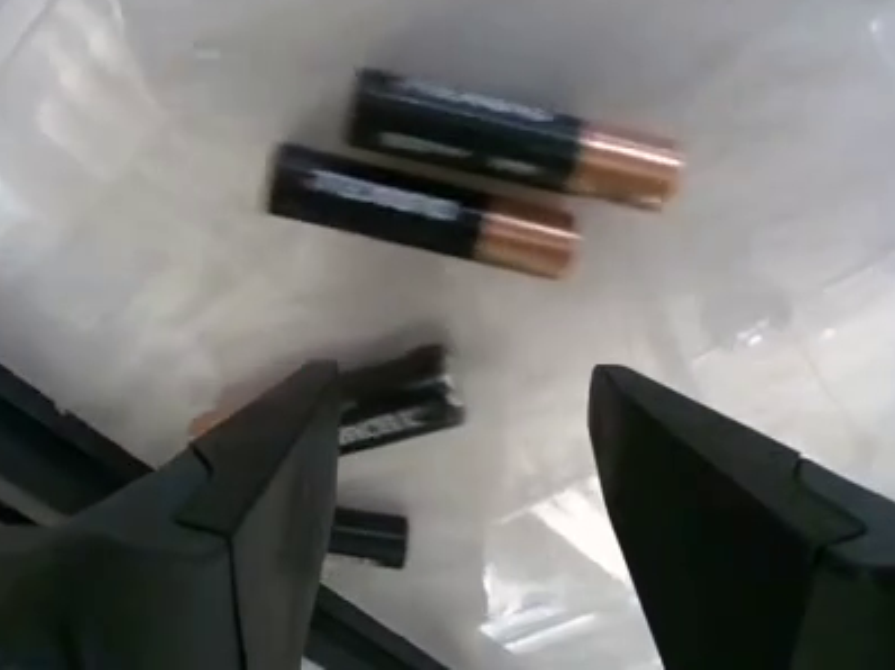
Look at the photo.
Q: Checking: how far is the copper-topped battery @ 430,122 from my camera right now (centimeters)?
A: roughly 9.1 cm
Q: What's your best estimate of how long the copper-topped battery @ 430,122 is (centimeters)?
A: roughly 4.2 cm
